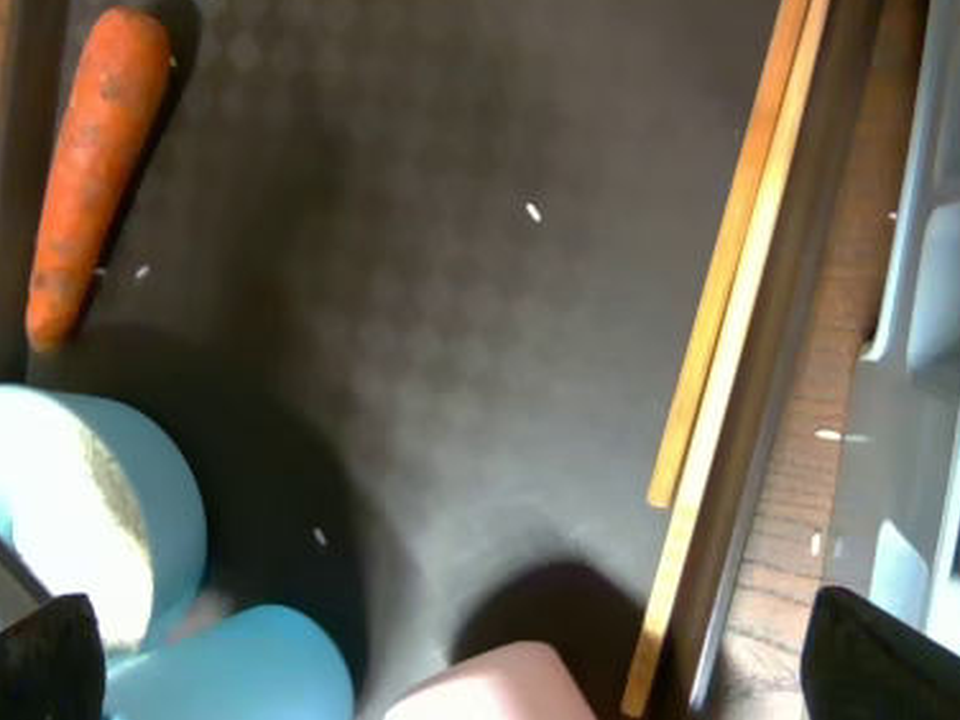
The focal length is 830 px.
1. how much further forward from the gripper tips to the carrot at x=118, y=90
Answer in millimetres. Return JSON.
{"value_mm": 226}
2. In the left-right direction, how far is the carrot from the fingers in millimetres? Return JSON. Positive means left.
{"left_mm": 120}
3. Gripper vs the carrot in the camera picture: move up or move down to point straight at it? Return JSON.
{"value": "up"}
